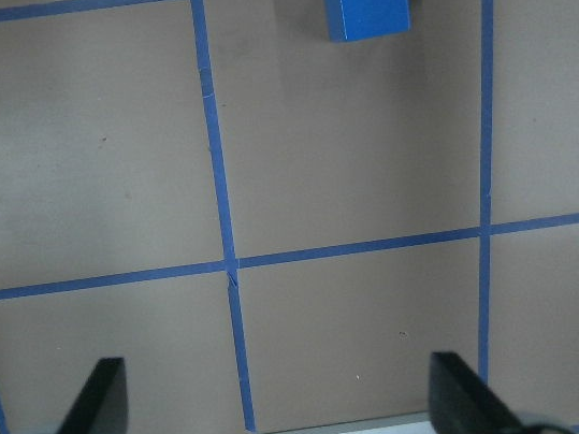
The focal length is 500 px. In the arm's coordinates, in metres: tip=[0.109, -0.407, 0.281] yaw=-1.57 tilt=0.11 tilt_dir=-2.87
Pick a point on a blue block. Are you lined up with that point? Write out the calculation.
Blue block: at (367, 3)
Where the gripper would land: (242, 188)
Offset right in the picture ≈ 0.092 m
Offset up in the picture ≈ 0.147 m
Picture right, in the arm's axes = (cos(yaw), sin(yaw)) = (cos(-1.57), sin(-1.57)) = (0.001, -1.000)
Picture up, in the arm's axes = (-sin(yaw), cos(yaw)) = (1.000, 0.001)
Move = offset right · picture right + offset up · picture up = 0.092 · (0.001, -1.000) + 0.147 · (1.000, 0.001) = (0.147, -0.092) m
Goal = tip + move = (0.109, -0.407) + (0.147, -0.092) = (0.256, -0.499) m
Distance to move = √(0.147² + (-0.092)²) = 0.173 m
Lined up (within 0.02 m)? 0.173 ≥ 0.02, so no
